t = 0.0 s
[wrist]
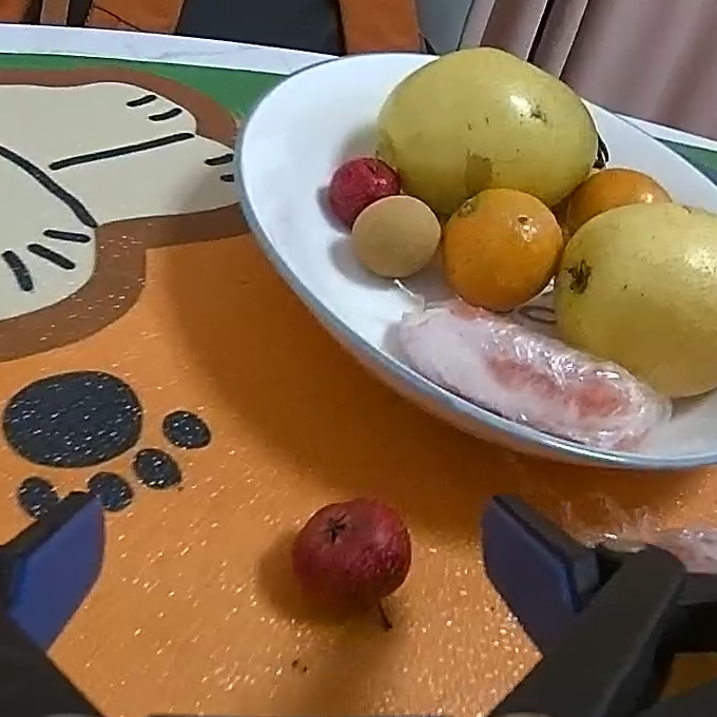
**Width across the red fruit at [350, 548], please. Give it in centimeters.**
approx. 2.7cm

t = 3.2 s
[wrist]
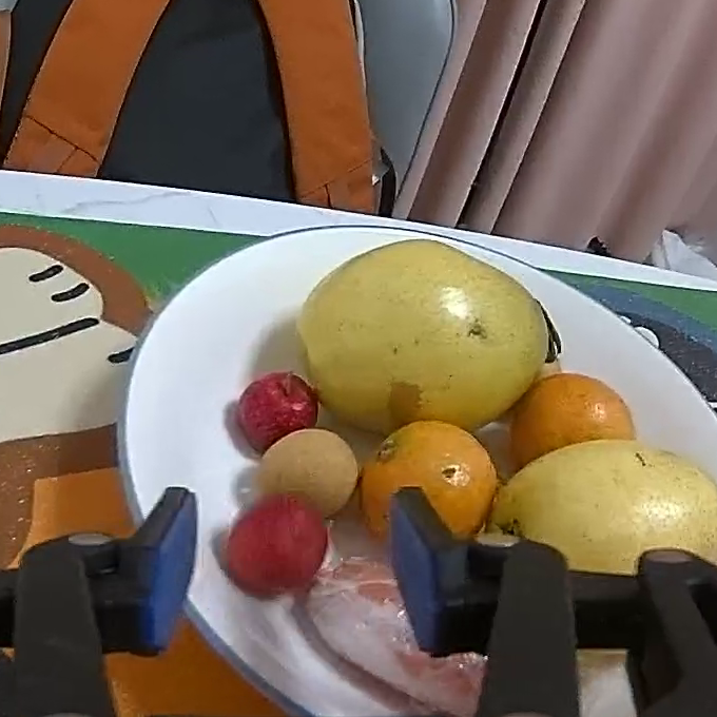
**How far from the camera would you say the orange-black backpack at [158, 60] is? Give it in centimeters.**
approx. 53.7cm

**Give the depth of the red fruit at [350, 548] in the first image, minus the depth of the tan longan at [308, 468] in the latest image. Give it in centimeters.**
-5.1cm

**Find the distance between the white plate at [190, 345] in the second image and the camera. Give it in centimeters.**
approx. 23.3cm

